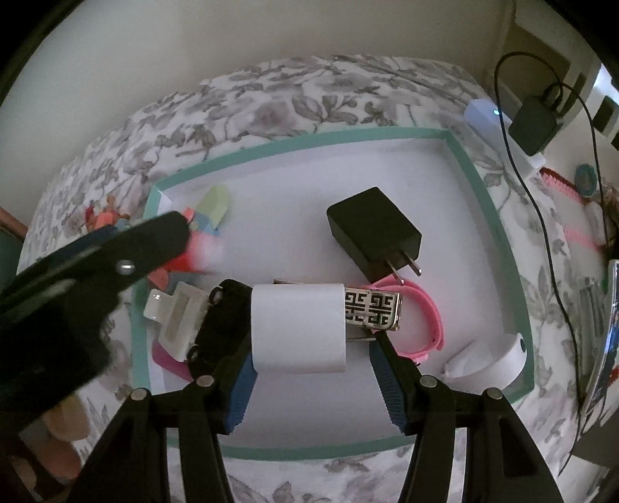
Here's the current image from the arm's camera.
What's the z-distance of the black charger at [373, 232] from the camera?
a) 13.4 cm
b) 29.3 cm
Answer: a
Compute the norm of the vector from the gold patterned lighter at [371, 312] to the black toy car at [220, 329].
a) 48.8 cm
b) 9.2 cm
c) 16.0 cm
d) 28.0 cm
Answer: b
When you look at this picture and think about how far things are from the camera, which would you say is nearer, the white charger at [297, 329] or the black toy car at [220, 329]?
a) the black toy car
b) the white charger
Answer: b
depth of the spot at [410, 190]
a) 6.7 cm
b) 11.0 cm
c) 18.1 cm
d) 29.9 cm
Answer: c
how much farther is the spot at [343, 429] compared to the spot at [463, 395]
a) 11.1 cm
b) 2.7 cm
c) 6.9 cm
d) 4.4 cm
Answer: c
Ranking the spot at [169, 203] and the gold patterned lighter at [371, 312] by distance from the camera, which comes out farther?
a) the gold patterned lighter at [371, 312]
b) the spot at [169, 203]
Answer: b
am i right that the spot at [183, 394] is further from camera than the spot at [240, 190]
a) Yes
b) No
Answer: b
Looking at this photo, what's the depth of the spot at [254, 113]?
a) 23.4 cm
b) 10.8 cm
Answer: a
